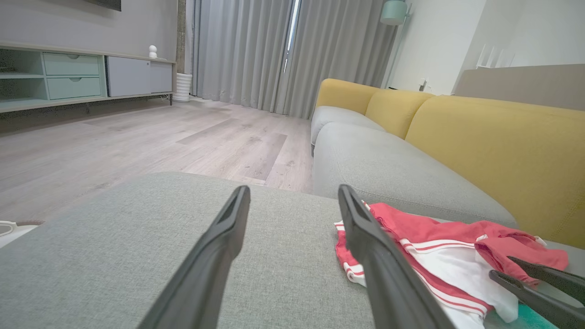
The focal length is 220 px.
Which is farther out, the spot at [428, 154] or the spot at [230, 113]? Answer in a sentence. I think the spot at [230, 113].
How far back from the lens is the yellow-backed sofa at pixel [480, 137]? Answer in a sentence. It's about 901 millimetres away.
garment visible? (Y/N) Y
How far back from the lens is the low cabinet at pixel [69, 77]? Answer in a sentence. It's 1427 millimetres away.
